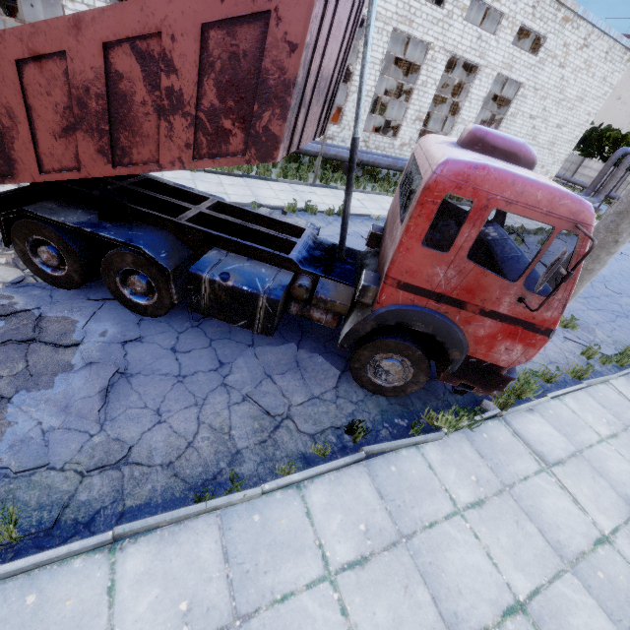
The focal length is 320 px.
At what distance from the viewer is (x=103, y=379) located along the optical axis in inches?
170

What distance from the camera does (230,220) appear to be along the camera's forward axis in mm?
5578

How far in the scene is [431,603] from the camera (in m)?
3.37

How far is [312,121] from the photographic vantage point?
4547 millimetres

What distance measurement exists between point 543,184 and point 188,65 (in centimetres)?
379

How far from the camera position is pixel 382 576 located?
3447mm

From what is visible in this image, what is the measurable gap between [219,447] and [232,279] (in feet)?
7.52

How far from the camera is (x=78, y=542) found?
2.97 meters

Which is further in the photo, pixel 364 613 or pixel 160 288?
pixel 160 288

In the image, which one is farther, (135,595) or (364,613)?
(364,613)

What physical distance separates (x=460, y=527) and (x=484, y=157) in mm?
4599

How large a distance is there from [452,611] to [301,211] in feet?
35.9

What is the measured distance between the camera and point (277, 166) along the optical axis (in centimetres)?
1505

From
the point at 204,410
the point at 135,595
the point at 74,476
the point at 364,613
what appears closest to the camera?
the point at 135,595

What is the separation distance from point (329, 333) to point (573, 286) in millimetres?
3994

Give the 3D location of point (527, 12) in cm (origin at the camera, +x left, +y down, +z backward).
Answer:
(-1313, -1874, -1950)

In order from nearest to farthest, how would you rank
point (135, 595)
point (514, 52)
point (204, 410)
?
1. point (135, 595)
2. point (204, 410)
3. point (514, 52)

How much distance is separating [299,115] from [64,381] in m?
4.54

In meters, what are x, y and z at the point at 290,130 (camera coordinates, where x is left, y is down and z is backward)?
(0.28, -2.12, -3.62)

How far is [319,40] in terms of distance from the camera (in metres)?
3.23

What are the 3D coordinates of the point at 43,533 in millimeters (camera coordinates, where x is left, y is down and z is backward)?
(2650, 2131, -3078)

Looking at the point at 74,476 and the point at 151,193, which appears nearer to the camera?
the point at 74,476

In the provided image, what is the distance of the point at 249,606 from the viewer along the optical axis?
9.92ft
